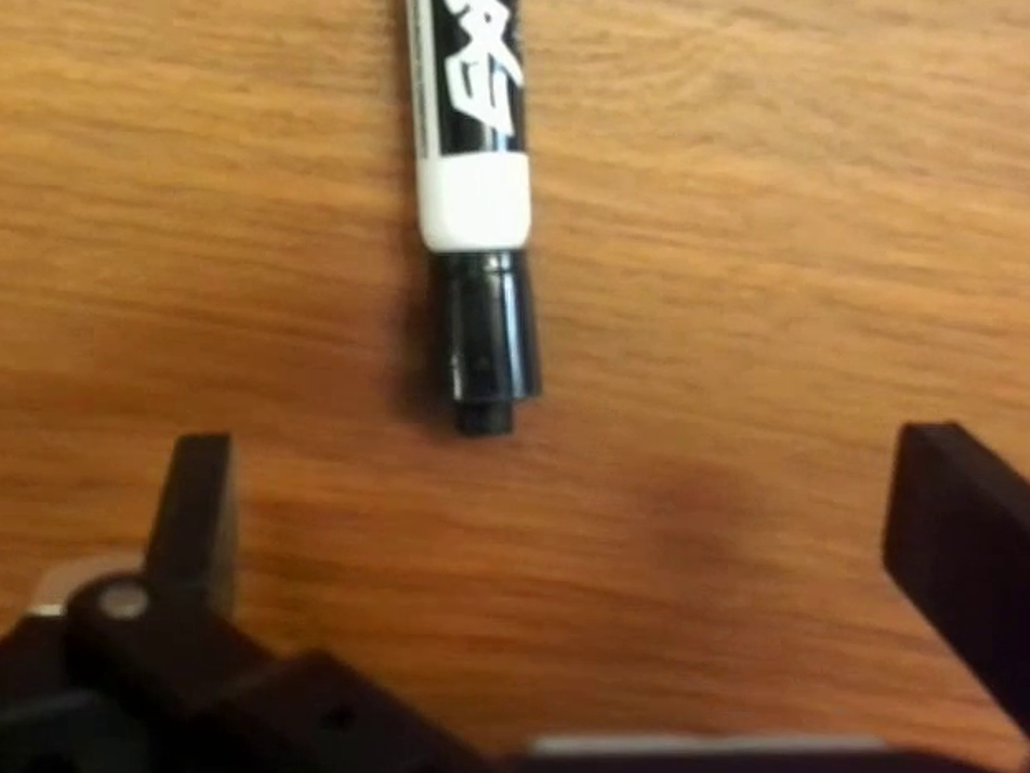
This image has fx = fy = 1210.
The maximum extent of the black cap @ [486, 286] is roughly 3 cm.
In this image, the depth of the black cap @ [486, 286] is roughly 19 cm.
